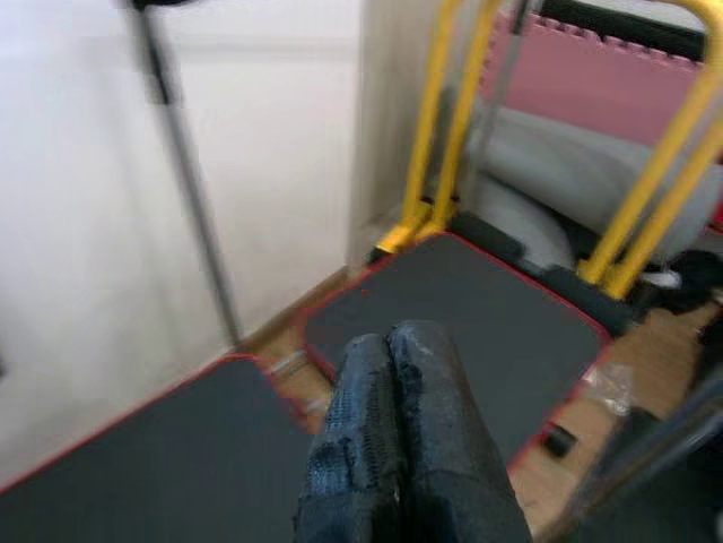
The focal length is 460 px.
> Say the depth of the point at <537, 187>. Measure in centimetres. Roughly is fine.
104
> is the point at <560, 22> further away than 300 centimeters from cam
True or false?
False.
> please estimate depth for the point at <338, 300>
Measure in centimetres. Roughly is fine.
57
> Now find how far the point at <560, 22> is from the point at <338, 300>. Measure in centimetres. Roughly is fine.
99
